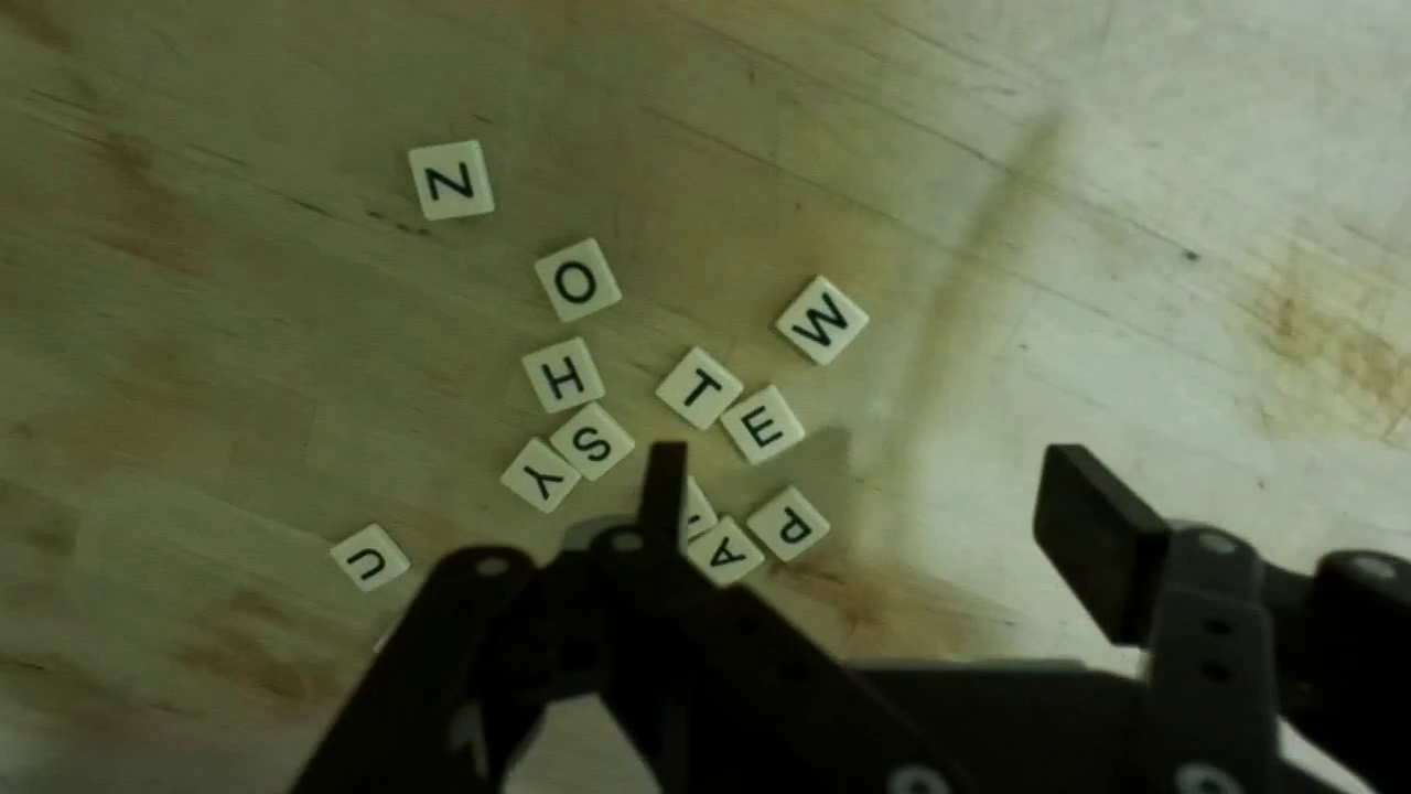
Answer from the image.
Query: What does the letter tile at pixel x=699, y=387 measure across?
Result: Close to 0.019 m.
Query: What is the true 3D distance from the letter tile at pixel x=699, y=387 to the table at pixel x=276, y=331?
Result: Close to 0.125 m.
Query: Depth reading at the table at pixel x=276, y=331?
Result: About 0.237 m from the camera.
